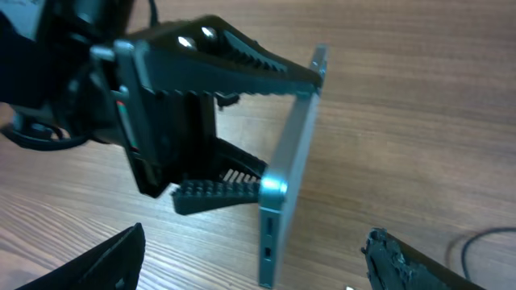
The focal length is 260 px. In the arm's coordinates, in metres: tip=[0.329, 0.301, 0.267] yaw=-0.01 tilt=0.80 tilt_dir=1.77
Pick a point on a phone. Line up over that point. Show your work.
Phone: at (281, 161)
Going straight down, the gripper lands at: (255, 240)
Offset right in the image ≈ 0.011 m
Offset up in the image ≈ 0.027 m
Image right, in the arm's axes = (cos(yaw), sin(yaw)) = (cos(-0.01), sin(-0.01)) = (1.000, -0.010)
Image up, in the arm's axes = (-sin(yaw), cos(yaw)) = (0.010, 1.000)
Move = offset right × image right + offset up × image up = 0.011 × (1.000, -0.010) + 0.027 × (0.010, 1.000) = (0.011, 0.027) m
New position = tip + move = (0.329, 0.301) + (0.011, 0.027) = (0.340, 0.328) m
Distance to move = √(0.011² + 0.027²) = 0.029 m
Lined up before the move (within 0.02 m)? 0.029 ≥ 0.02, so no
